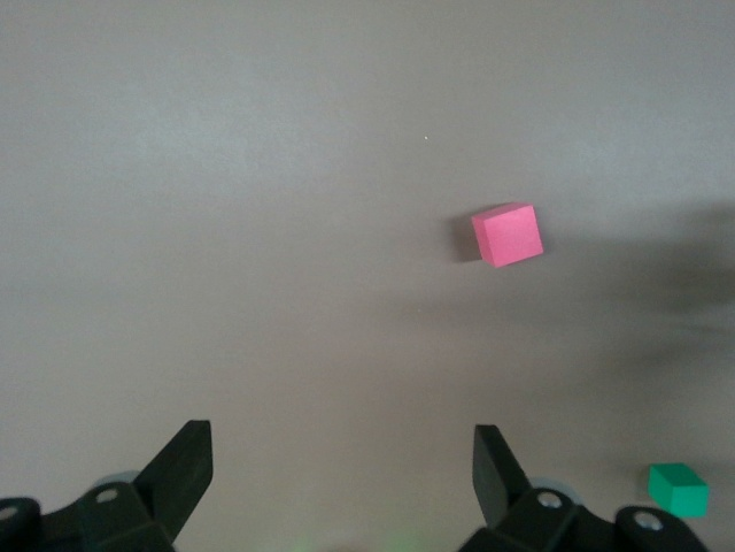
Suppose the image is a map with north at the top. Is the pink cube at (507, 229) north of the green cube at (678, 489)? yes
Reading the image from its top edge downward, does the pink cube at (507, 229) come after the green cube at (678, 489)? no
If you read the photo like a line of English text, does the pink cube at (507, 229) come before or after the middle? after
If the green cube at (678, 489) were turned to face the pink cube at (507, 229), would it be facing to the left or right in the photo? left
